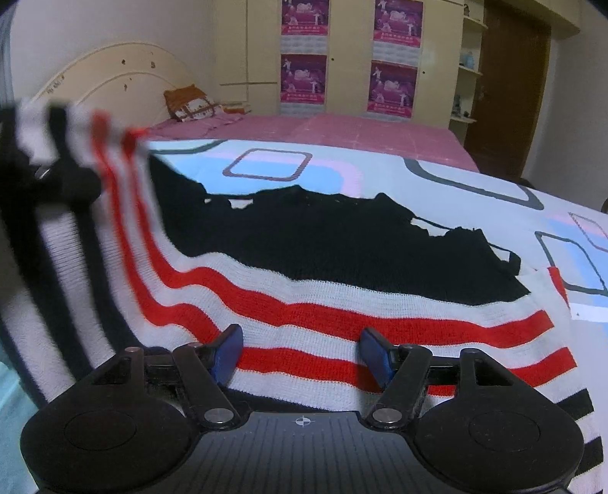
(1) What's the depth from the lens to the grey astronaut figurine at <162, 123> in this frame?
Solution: grey astronaut figurine not found
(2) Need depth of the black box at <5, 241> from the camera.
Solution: not found
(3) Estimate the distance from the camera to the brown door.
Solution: about 200.6 cm
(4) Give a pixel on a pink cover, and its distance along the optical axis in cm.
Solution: <342, 129>, 144.1 cm
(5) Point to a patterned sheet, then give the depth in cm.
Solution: <265, 167>, 37.5 cm
